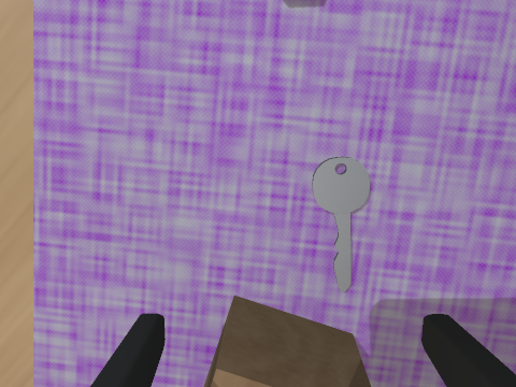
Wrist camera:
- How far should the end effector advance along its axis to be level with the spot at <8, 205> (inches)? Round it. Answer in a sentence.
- Along the tool axis, the spot at <8, 205> sits beyond the tool tip by 2 inches.
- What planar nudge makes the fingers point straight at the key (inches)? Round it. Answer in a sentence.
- The end effector points straight at the key after shifting 1 inch to the right and 1 inch up.
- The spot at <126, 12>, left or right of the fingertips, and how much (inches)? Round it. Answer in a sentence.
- The left/right gap between the gripper fingers and the spot at <126, 12> measures 2 inches to the left.
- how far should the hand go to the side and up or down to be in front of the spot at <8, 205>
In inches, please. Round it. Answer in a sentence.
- Lining the jaws up with the spot at <8, 205> requires a translation of 4 inches to the left and 1 inch up.
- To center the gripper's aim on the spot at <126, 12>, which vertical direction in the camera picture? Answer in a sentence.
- In the camera picture, the jaws need to travel toward the spot at <126, 12> by going up.
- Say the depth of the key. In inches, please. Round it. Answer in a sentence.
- Looking through the camera, the key is about 6 inches away.
